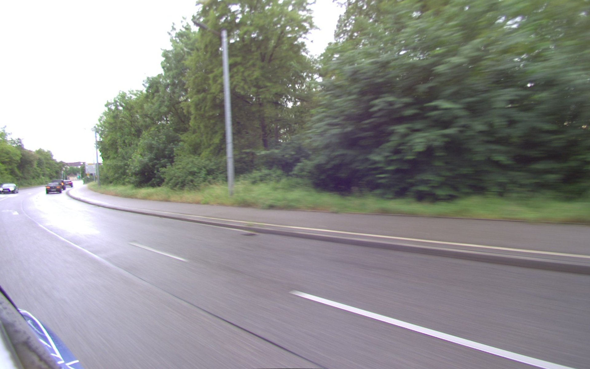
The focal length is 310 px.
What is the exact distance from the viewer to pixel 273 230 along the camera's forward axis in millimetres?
9070

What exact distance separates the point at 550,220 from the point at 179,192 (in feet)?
67.7

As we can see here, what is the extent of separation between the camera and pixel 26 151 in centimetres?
7882

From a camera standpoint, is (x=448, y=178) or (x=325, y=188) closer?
(x=448, y=178)

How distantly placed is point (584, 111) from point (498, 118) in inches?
108

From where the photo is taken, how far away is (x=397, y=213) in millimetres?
9497

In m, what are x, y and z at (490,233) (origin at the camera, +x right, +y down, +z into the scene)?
(4.27, 1.04, 6.53)

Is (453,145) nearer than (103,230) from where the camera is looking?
Yes

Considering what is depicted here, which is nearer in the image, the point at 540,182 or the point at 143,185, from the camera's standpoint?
the point at 540,182

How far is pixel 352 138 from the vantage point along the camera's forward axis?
12575mm

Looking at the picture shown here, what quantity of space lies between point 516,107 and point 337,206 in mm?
6688

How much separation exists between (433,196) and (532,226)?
3.31 m

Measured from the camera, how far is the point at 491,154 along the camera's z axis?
8889mm

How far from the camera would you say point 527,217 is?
7364mm

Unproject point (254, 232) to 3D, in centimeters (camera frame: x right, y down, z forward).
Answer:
(-109, 142, 924)

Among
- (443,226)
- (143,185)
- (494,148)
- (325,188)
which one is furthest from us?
(143,185)

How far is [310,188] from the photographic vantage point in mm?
15463

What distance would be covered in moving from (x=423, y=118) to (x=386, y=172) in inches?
92.8

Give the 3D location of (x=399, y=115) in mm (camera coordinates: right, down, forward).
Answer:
(3666, -2225, 10352)

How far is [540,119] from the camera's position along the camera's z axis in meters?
8.66

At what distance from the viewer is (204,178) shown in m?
21.7

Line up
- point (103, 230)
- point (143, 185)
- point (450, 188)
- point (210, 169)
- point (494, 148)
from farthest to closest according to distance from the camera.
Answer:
1. point (143, 185)
2. point (210, 169)
3. point (103, 230)
4. point (450, 188)
5. point (494, 148)

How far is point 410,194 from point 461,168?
95.8 inches
